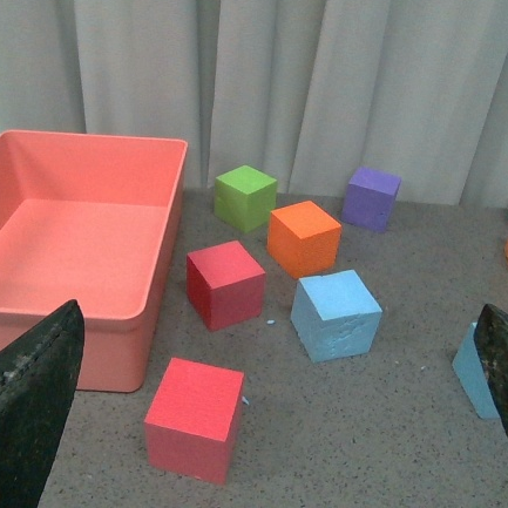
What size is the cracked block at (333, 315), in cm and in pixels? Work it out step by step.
True size ≈ 8.9 cm
Edges: (293, 322), (381, 308)
Size in pixels = √((381 − 293)² + (322 − 308)²) = 89 px
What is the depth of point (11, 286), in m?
0.518
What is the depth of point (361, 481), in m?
0.360
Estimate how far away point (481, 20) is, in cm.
57.1
